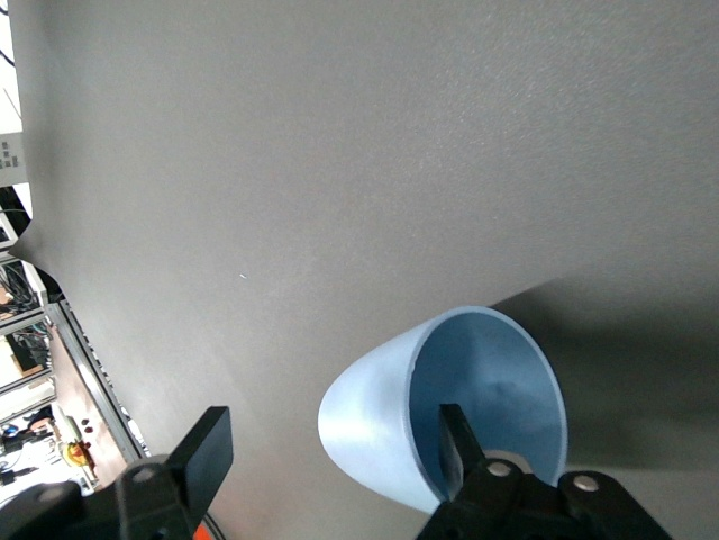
1. Compare the depth of the point at [72, 277] and the point at [516, 120]. Which is farther?
The point at [72, 277]
2. How far away from the viewer does the point at [314, 450] sit?
Approx. 374 millimetres
3. camera to the point at [617, 268] distance pls
Approx. 149 millimetres
4. How far does the point at [392, 456] lie from the point of view of this shot?
Approx. 150 millimetres
5. Could you estimate how far the point at [547, 263] is from the camera?
Approx. 167 millimetres
6. Checking: how far is the point at [617, 268] from the point at [72, 277]?
Approx. 1050 millimetres
